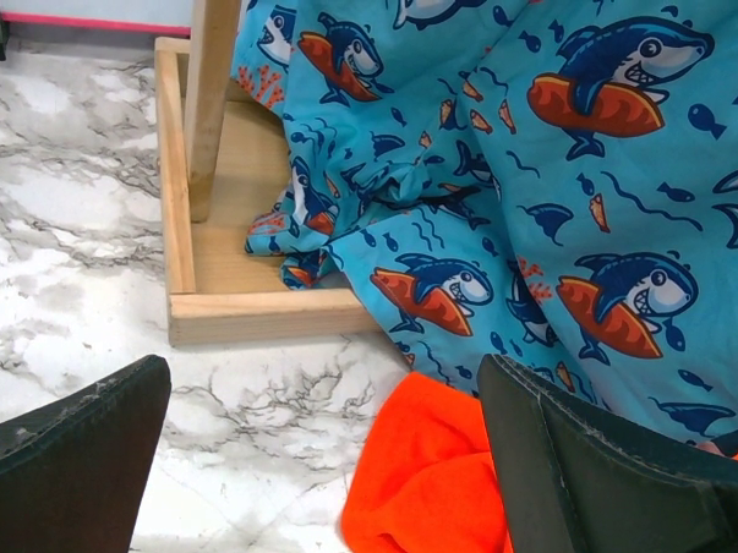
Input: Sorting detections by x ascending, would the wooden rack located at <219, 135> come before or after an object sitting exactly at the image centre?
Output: before
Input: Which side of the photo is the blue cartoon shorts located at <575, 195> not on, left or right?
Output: left
